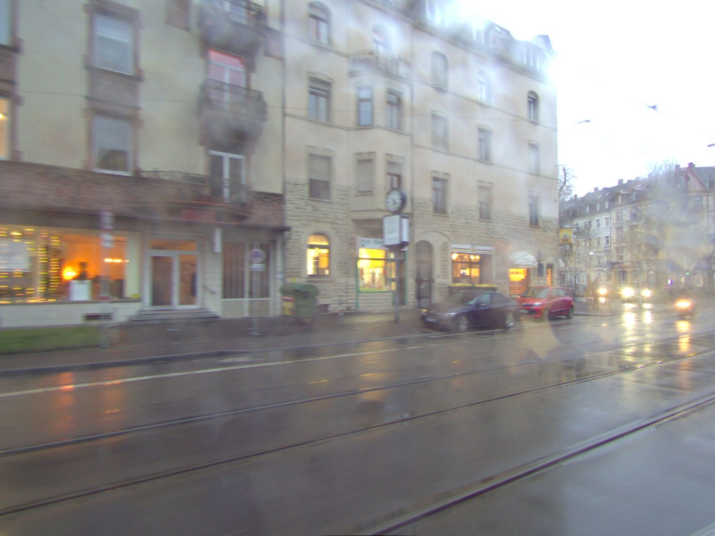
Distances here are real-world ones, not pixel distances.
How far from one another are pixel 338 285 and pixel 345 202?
3.82m

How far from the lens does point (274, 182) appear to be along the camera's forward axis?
62.8ft

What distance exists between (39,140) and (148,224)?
4018mm

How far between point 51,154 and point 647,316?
42.9m

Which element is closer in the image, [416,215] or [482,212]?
[416,215]

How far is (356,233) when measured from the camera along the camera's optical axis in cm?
2053

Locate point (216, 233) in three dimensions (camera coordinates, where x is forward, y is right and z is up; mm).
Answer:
(17010, -5363, 1269)

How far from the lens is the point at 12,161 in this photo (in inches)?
562

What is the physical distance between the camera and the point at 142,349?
1013cm

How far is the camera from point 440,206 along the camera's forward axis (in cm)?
2508

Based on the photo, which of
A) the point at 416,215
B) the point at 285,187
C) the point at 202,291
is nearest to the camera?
the point at 202,291

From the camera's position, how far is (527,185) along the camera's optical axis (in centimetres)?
2939

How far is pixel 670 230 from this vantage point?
46.6 m

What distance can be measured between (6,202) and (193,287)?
7.08 metres

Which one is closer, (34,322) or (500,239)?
(34,322)

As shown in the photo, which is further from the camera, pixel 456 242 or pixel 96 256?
pixel 456 242

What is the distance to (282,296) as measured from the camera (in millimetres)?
16295

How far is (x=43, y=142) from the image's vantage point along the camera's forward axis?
14684 mm

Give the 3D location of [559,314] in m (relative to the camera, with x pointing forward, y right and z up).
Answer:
(20.98, 9.77, -2.17)

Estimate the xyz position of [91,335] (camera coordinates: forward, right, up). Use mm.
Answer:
(10781, -6379, -1563)

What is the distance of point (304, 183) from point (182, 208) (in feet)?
18.8

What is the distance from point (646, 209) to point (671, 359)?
41.1 metres

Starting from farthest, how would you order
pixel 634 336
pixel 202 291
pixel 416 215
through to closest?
1. pixel 416 215
2. pixel 202 291
3. pixel 634 336
